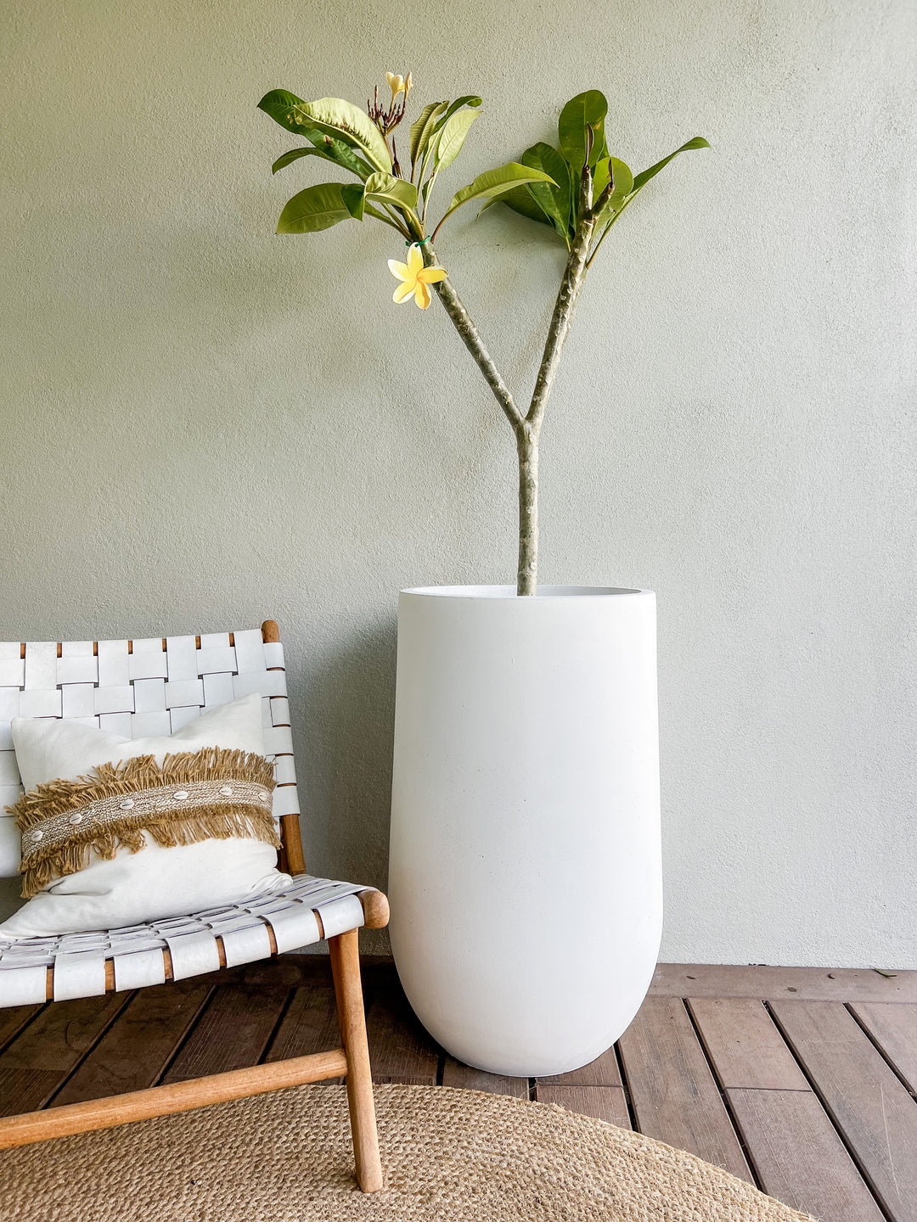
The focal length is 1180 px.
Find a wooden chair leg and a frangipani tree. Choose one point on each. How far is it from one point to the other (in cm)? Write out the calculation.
Wooden chair leg: at (357, 1058), depth ≈ 167.8 cm
Frangipani tree: at (519, 186), depth ≈ 200.0 cm
Gap in the image plane ≈ 138.1 cm
Depth gap = 200.0 − 167.8 = 32.2 cm
Total distance = √(gap in the image plane² + depth gap²) = √(138.1² + 32.2²) = 141.8 cm
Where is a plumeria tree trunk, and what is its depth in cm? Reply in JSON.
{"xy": [539, 394], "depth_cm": 201.5}
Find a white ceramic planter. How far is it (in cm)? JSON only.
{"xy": [525, 821], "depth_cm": 180.0}
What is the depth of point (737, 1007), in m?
2.139
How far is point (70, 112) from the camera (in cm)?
223.4
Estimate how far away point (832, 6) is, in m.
2.110
